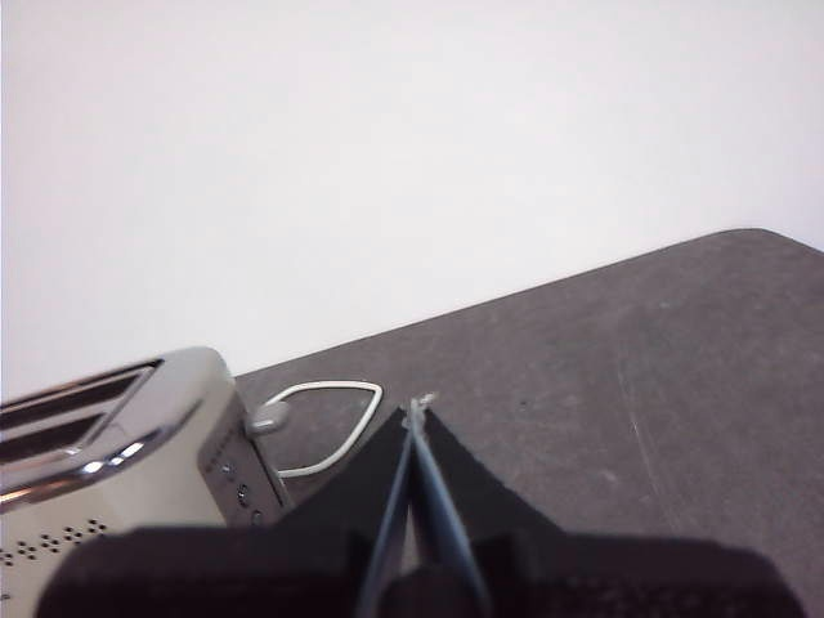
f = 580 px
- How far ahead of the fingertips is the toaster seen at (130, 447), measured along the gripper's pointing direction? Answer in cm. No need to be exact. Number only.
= 14
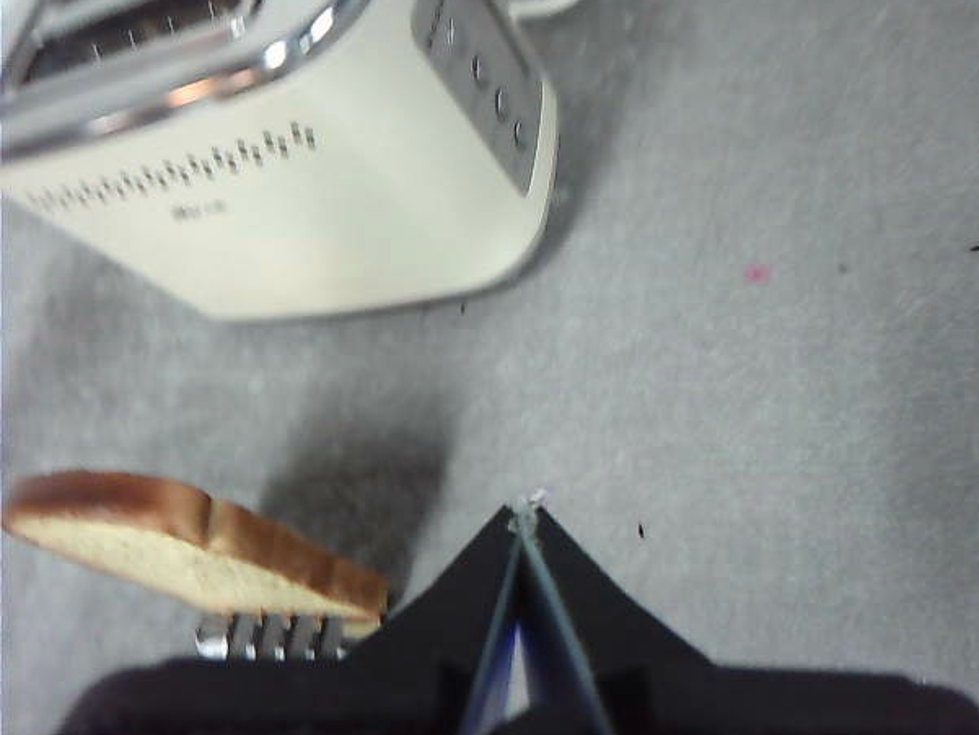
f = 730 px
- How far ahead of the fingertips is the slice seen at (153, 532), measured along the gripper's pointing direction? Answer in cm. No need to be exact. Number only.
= 10
